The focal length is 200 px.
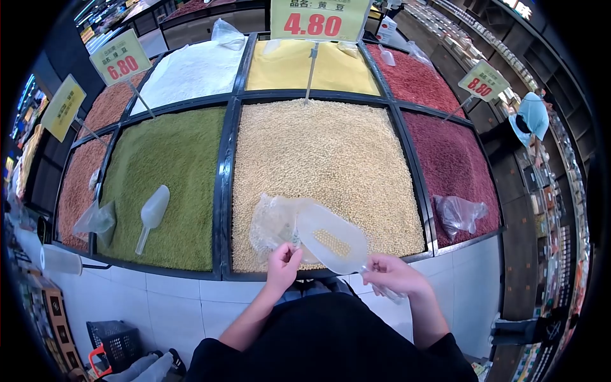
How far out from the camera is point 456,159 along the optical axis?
2.451ft

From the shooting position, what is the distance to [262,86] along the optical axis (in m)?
0.848

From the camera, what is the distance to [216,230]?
606mm

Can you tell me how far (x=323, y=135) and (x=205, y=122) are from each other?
536mm

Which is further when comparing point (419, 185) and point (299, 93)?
point (299, 93)

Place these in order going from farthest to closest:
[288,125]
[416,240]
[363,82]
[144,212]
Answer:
[363,82]
[288,125]
[416,240]
[144,212]

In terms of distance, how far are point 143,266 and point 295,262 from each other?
64.9 cm

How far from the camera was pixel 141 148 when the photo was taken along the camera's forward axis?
574mm

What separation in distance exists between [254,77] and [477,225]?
142.5 centimetres

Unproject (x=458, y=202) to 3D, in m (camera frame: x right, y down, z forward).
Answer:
(0.674, 0.017, 0.663)

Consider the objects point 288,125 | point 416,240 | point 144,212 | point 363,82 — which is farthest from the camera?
point 363,82

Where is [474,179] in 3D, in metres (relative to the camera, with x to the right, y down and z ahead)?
(0.928, -0.102, 0.763)

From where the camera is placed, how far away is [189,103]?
753 millimetres

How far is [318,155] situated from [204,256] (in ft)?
1.738

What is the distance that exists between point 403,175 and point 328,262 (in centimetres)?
52.6

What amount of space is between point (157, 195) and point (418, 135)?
46.67 inches

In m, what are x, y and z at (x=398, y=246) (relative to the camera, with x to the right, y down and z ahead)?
(0.350, 0.181, 0.658)

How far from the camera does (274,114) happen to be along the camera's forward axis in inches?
31.55

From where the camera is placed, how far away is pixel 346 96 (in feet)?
2.799

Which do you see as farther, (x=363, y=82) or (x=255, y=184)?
(x=363, y=82)

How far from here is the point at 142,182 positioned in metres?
0.558

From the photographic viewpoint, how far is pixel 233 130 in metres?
0.732

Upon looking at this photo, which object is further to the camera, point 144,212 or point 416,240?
point 416,240
